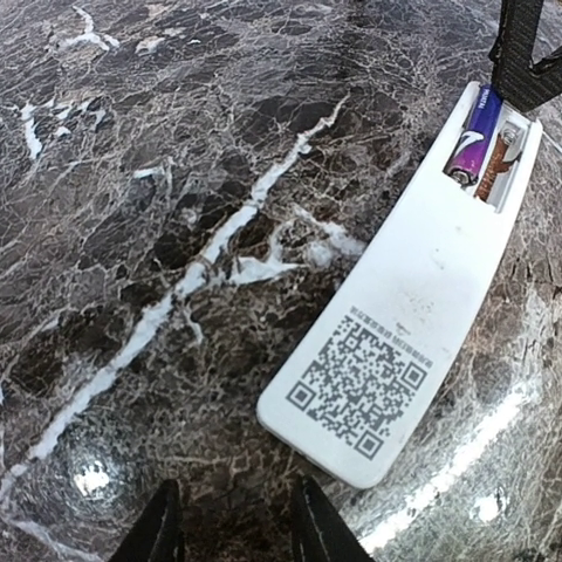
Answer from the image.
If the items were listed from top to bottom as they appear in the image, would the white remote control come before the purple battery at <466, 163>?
no
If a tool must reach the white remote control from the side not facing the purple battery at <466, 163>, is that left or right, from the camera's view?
left
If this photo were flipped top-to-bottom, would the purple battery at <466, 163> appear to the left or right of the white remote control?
right
